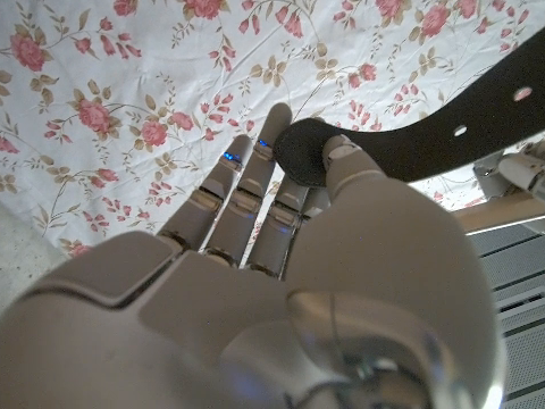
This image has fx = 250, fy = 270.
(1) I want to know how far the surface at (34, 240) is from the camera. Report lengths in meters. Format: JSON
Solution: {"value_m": 0.67}
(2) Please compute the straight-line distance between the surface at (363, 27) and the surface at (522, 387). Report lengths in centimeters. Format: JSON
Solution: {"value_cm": 153}
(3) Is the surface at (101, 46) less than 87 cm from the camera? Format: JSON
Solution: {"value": true}
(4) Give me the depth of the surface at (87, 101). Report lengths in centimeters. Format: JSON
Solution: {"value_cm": 48}
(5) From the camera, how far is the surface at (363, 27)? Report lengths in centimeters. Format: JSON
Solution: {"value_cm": 50}
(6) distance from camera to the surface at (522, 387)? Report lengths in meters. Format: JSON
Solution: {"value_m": 1.10}
